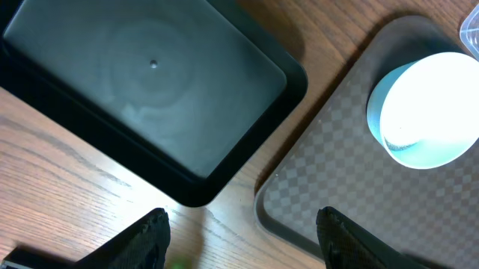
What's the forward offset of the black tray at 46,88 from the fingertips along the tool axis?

~171 mm

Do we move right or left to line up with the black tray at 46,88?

left

